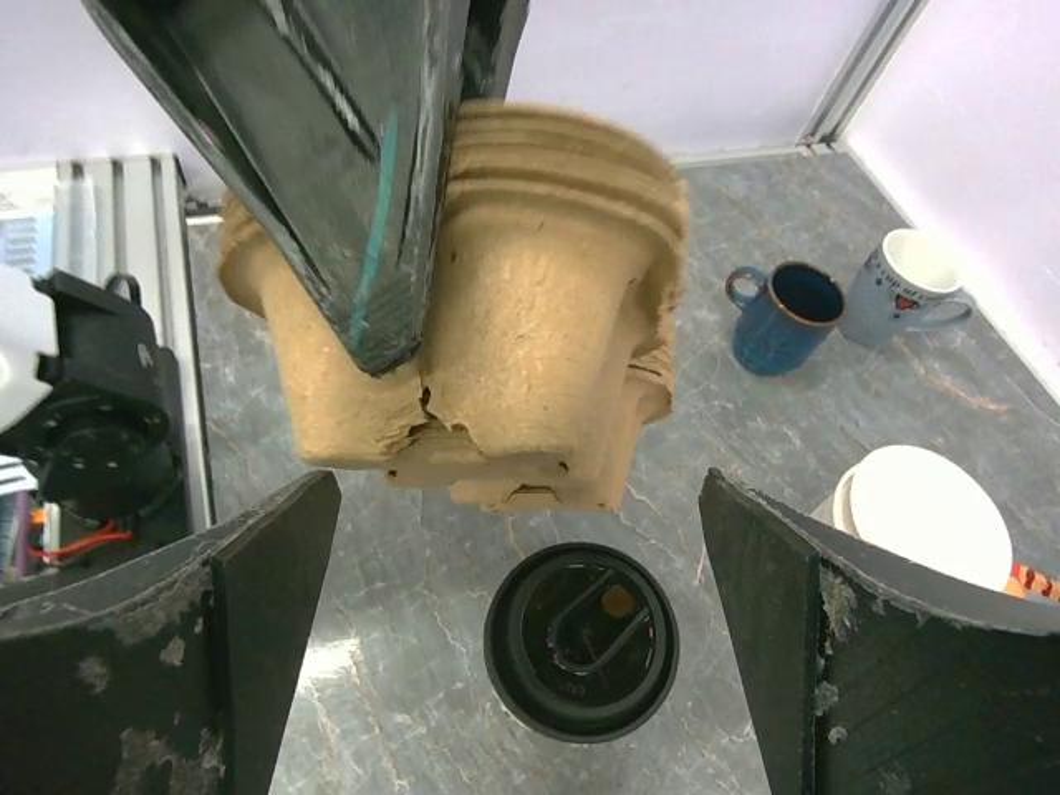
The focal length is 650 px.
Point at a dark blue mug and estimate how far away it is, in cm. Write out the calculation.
Pixel: (774, 340)
Edge pixels: (782, 264), (794, 368)
Apparent size = √((794 - 782)² + (368 - 264)²) = 105 px
True size ≈ 8.2 cm
Distance = focal length · true size / apparent size = 650 · 8.2 / 105 = 50.8 cm
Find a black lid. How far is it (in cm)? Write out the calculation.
Pixel: (580, 621)
Edge pixels: (581, 544), (581, 741)
Apparent size = 741 - 544 = 197 px
True size ≈ 8.5 cm
Distance = focal length · true size / apparent size = 650 · 8.5 / 197 = 28.0 cm
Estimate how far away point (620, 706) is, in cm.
27.2
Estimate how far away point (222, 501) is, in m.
0.415
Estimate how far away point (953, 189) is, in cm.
67.0
